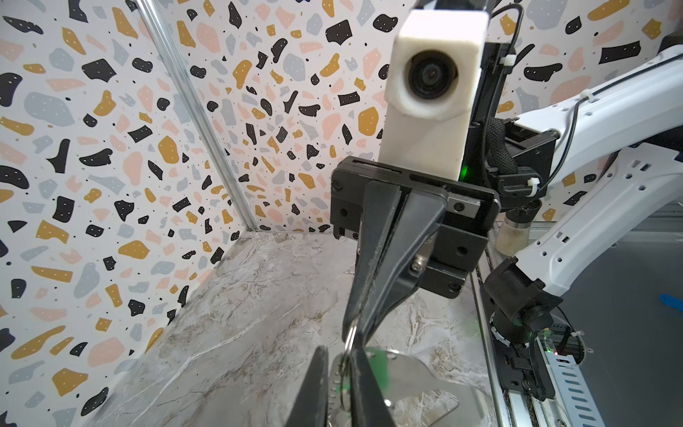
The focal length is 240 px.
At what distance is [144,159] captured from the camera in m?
0.583

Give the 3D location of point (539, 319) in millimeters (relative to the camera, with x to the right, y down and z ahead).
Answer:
(300, 130, 352)

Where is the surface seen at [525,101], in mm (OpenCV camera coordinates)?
(398, -244, 502)

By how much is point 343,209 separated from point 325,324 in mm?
422

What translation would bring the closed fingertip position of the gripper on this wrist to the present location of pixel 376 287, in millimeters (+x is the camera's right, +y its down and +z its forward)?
(19, -24, 14)

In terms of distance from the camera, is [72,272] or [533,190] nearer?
[533,190]

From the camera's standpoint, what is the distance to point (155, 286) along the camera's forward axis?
608mm

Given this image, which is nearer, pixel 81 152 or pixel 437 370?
pixel 437 370

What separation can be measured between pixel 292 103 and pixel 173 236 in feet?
1.532

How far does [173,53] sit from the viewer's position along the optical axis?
0.620 meters

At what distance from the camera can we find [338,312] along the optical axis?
1.797 ft

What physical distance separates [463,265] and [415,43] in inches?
4.80

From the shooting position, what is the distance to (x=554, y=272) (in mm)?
333

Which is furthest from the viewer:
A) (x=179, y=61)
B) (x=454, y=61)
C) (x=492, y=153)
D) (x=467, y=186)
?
(x=179, y=61)

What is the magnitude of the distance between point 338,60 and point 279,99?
0.602ft

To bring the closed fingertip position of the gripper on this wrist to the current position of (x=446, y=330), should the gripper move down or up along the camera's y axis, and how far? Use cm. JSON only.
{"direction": "down", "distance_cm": 14.4}

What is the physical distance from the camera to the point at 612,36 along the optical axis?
16.63 inches

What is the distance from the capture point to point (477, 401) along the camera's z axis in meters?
0.378

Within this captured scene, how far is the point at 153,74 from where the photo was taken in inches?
23.55

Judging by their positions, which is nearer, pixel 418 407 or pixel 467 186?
pixel 467 186

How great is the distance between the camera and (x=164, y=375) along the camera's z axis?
1.674 feet

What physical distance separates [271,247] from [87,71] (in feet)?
1.798

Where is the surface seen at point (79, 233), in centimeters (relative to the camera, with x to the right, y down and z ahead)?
(-51.2, 1.5, 47.4)

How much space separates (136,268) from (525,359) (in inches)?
32.22

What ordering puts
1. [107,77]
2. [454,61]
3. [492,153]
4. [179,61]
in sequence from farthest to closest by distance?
[179,61]
[107,77]
[492,153]
[454,61]

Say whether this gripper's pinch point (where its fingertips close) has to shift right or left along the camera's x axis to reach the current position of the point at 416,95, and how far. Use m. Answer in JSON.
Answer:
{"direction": "right", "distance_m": 0.037}

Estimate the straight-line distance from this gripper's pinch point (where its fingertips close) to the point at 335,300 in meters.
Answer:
0.495
